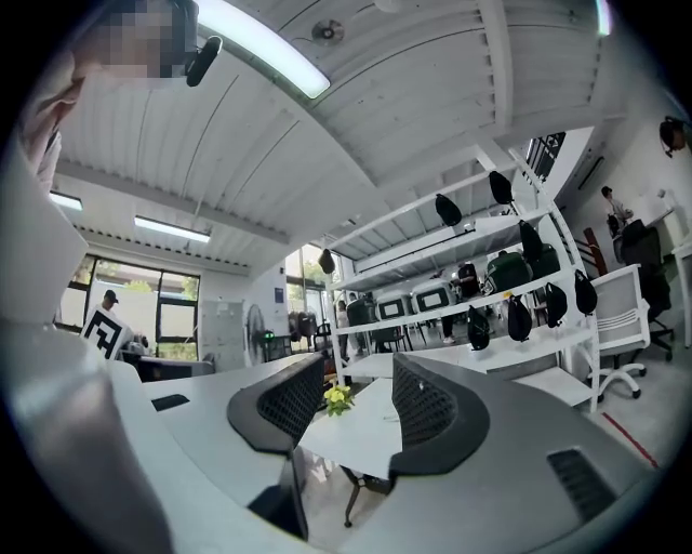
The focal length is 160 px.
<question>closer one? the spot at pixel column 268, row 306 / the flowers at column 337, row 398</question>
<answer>Closer: the flowers at column 337, row 398</answer>
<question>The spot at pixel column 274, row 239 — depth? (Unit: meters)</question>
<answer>Roughly 2.77 m.</answer>
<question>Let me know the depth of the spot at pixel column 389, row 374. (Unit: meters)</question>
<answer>Estimated at 1.09 m.</answer>
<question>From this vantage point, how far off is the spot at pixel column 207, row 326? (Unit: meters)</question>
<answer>2.52 m, roughly.</answer>
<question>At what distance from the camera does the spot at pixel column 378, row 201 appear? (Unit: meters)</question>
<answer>Maybe 2.18 m.</answer>
